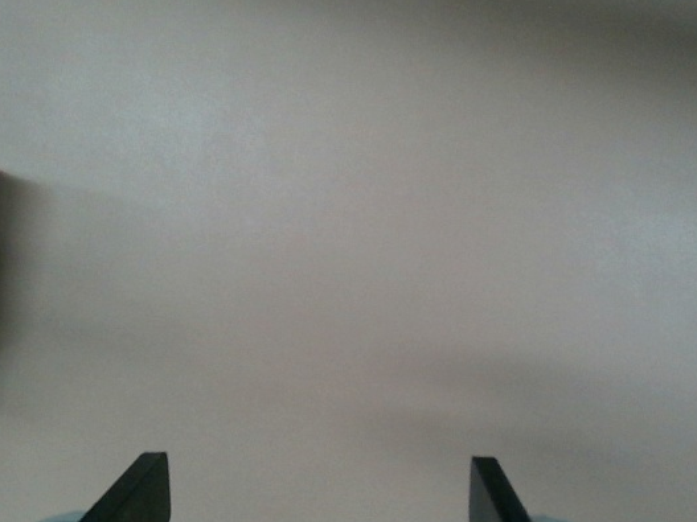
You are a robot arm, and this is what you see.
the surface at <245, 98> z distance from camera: 510 mm.
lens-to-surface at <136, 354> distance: 528 mm.
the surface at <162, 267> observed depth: 522 mm.
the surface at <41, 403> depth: 537 mm.
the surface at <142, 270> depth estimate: 524 mm.
